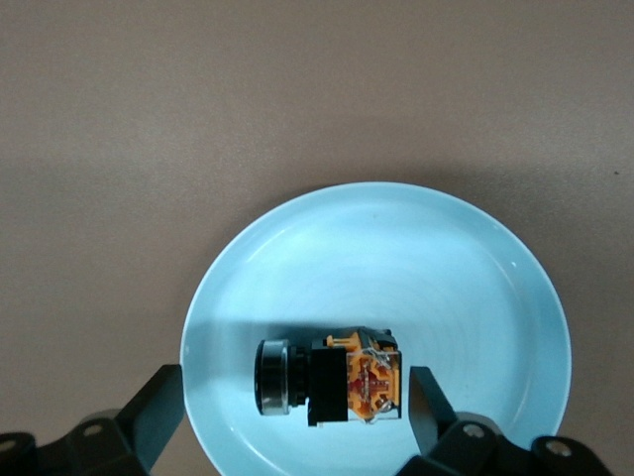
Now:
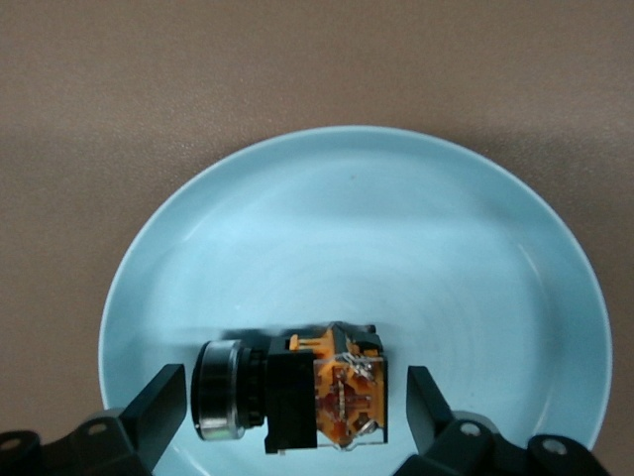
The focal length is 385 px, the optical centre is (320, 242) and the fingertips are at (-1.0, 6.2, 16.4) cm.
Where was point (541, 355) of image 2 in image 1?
[519, 353]
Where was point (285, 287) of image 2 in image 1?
[322, 298]
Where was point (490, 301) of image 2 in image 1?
[479, 310]
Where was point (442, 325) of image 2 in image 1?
[442, 329]
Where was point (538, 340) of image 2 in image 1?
[516, 341]
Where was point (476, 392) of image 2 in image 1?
[471, 384]
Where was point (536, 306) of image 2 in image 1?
[514, 314]
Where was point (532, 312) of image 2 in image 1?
[511, 318]
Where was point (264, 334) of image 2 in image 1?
[304, 336]
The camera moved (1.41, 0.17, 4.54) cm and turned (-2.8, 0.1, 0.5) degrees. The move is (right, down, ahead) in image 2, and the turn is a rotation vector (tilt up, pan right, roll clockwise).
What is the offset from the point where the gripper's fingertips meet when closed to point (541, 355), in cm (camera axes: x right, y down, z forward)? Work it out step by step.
Match in image 1: (519, 353)
Lens distortion: small
Without the rotation = (519, 353) rotated by (2.8, -0.1, -0.5) degrees = (517, 331)
Shift in x = 517 - 541 = -24 px
Pixels from centre = 517 - 320 = 197 px
Depth = (focal length * move right - pixels from centre * move ahead) / shift = (385 * 1.41 - 197 * 4.54) / (-24) = (542.85 - 894.38) / (-24) = -351.53 / (-24) = 14.6 cm
Right of the camera = (x - centre x) * depth / focal length = (541 - 320) * 14.6 / 385 = 8.4 cm
Down from the camera = (y - centre y) * depth / focal length = (355 - 242) * 14.6 / 385 = 4.3 cm
Offset = (right, down, depth) - fingertips = (8.4, 4.3, 14.6) - (-1.0, 6.2, 16.4) = (9.4, -1.9, -1.8) cm
Would the fingertips close on that exact spot? no
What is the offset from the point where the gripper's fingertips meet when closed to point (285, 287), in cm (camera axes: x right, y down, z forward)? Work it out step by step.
Match in image 1: (322, 298)
Lens distortion: small
Without the rotation = (322, 298) rotated by (2.8, -0.1, -0.5) degrees = (322, 279)
Shift in x = 322 - 285 = 37 px
Pixels from centre = 322 - 320 = 2 px
Depth = (focal length * move right - pixels from centre * move ahead) / shift = (385 * 1.41 - 2 * 4.54) / 37 = (542.85 - 9.08) / 37 = 533.77 / 37 = 14.4 cm
Right of the camera = (x - centre x) * depth / focal length = (285 - 320) * 14.4 / 385 = -1.3 cm
Down from the camera = (y - centre y) * depth / focal length = (287 - 242) * 14.4 / 385 = 1.7 cm
Offset = (right, down, depth) - fingertips = (-1.3, 1.7, 14.4) - (-1.0, 6.2, 16.4) = (-0.3, -4.5, -2.0) cm
Would the fingertips close on that exact spot? no
